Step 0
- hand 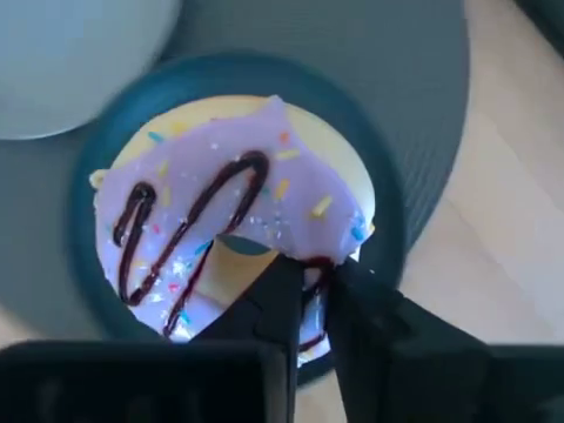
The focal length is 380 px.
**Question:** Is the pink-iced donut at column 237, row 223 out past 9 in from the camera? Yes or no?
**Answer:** no

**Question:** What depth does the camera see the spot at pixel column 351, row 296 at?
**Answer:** 3 in

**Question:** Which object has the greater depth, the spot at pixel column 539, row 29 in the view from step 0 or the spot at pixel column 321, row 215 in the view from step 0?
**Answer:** the spot at pixel column 539, row 29 in the view from step 0

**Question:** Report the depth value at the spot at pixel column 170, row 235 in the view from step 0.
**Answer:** 4 in

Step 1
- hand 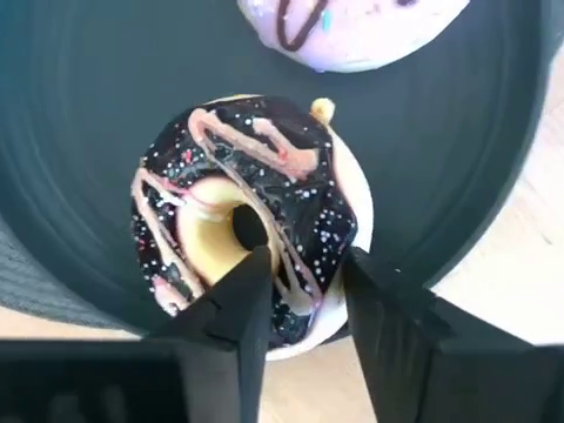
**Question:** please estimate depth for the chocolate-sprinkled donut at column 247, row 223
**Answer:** 5 in

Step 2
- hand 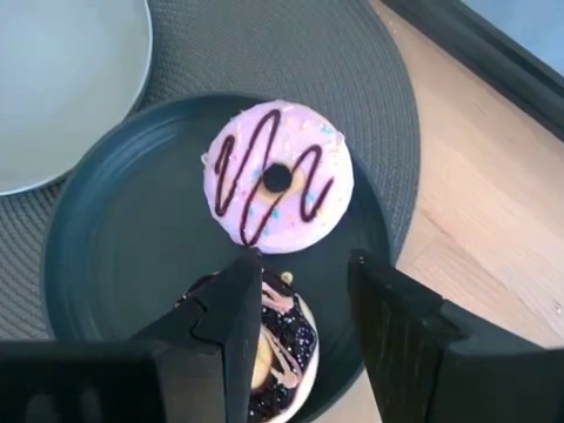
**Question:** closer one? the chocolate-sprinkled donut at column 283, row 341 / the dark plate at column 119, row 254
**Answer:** the chocolate-sprinkled donut

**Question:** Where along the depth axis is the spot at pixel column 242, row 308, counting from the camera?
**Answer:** 3 in

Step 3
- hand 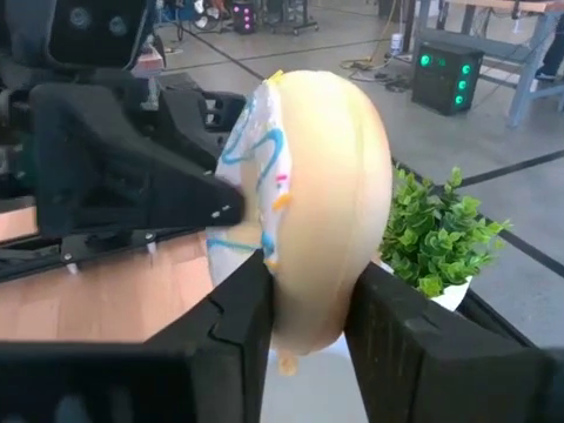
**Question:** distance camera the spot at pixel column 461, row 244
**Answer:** 14 in

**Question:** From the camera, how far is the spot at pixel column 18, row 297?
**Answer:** 18 in

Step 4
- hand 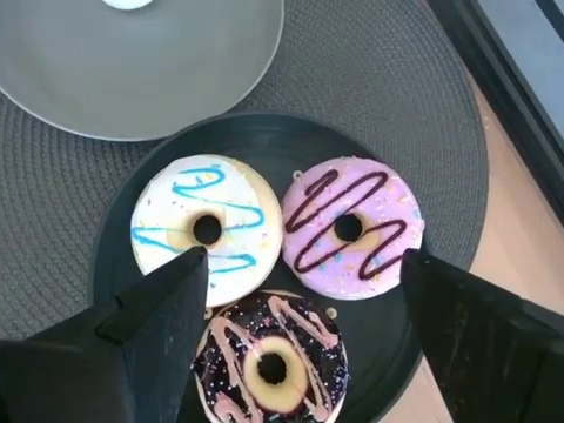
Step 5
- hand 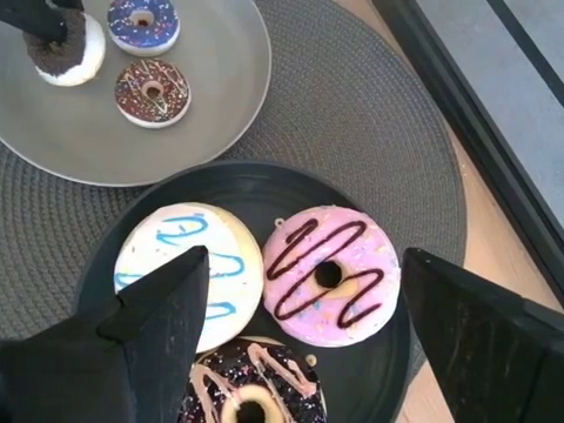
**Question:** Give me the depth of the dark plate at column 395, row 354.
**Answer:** 9 in

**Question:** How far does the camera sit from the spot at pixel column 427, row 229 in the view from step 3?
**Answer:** 14 in

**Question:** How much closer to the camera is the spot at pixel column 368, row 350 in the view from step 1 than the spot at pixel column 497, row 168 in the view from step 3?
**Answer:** 97 in

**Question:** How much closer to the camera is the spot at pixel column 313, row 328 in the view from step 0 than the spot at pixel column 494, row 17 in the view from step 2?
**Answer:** 6 in

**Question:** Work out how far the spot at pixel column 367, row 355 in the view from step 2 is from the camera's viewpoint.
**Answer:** 4 in

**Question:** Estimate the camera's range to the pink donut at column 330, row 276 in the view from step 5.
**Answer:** 9 in

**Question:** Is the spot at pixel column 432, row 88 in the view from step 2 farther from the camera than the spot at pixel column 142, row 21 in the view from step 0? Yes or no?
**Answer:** yes

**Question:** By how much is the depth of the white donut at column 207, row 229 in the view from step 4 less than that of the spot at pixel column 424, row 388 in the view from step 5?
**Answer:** 2 in

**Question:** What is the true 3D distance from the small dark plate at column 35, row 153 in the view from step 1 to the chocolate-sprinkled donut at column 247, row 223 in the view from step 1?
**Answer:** 4 in

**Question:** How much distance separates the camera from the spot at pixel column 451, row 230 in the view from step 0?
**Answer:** 9 in

